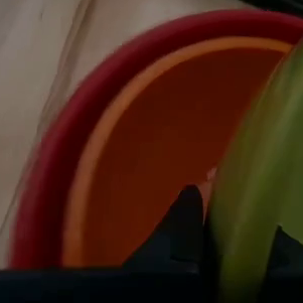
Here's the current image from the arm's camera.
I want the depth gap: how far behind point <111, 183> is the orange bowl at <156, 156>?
2.3 cm.

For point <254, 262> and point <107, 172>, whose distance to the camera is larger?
Point <107, 172>.

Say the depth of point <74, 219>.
12.7 cm.

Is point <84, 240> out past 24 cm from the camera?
No.

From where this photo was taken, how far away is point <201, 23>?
16.0 cm.

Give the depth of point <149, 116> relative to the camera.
15.5 cm.

